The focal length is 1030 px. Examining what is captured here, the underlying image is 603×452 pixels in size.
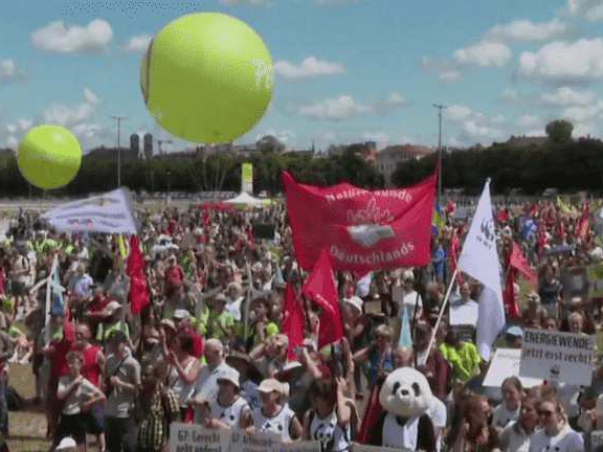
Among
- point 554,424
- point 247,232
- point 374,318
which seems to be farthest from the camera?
point 247,232

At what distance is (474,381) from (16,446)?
14.0 ft

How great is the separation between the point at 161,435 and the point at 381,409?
1.82 meters

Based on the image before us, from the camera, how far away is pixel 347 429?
19.5ft

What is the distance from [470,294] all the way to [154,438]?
584cm

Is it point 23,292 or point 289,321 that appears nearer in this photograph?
point 289,321

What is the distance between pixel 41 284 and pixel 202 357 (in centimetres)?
463

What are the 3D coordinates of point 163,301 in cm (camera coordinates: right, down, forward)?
(-169, 93, 1257)

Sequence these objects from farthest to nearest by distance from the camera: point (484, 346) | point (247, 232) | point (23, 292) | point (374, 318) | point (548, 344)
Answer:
1. point (247, 232)
2. point (23, 292)
3. point (374, 318)
4. point (484, 346)
5. point (548, 344)

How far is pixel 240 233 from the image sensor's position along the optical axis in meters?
27.4

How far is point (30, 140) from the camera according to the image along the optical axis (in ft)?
53.8

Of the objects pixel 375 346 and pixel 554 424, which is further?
pixel 375 346

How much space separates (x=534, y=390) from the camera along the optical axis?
6.57m

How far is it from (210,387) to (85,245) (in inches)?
745

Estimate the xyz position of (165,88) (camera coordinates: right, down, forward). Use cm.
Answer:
(-116, -118, 874)

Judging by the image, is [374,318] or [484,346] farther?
[374,318]

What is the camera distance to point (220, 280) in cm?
1417

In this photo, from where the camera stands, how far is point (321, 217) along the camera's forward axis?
9.30m

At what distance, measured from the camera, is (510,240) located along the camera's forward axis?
2031 centimetres

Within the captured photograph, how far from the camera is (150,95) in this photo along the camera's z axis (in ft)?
29.5

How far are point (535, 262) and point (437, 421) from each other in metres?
17.3

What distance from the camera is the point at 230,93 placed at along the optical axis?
8.74m

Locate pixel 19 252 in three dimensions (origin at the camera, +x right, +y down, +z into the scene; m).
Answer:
(-5.38, 0.51, 19.42)
